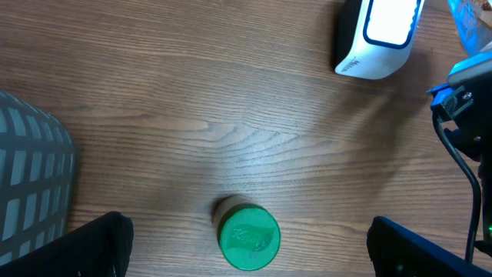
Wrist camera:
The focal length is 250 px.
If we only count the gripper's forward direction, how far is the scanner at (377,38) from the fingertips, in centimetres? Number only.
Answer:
28.5
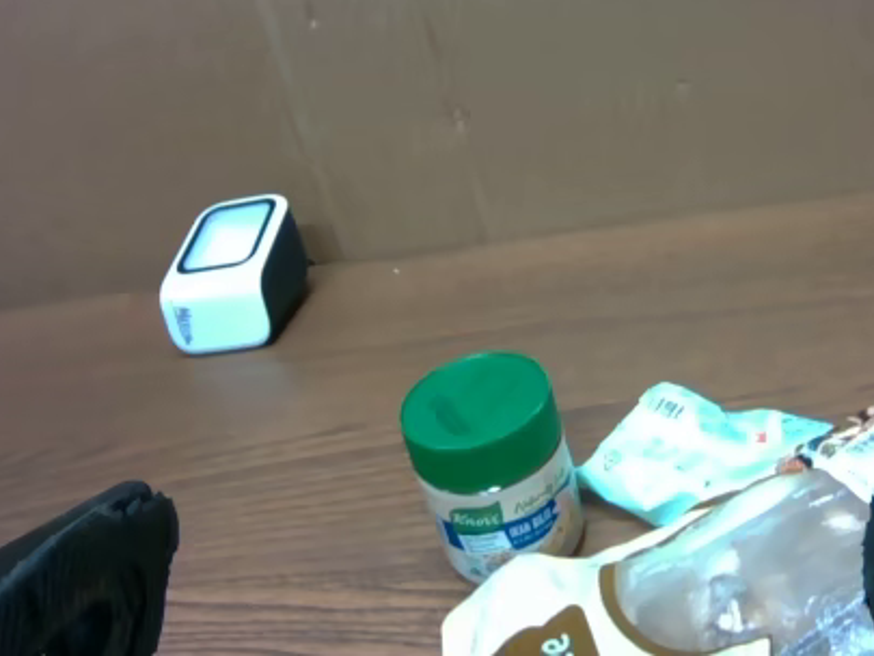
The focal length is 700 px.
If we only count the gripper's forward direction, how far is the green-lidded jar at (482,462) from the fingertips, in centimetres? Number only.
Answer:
14.2
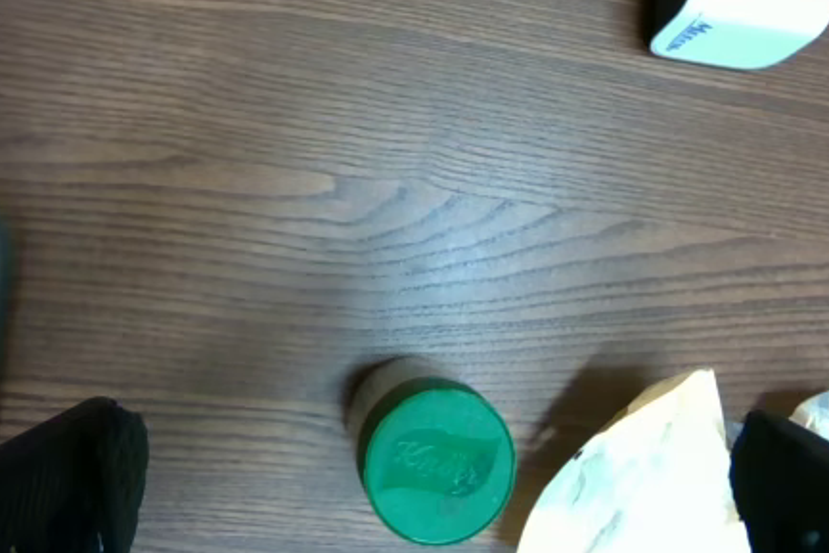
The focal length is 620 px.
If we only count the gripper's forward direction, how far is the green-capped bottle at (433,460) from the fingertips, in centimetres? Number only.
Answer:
11.7
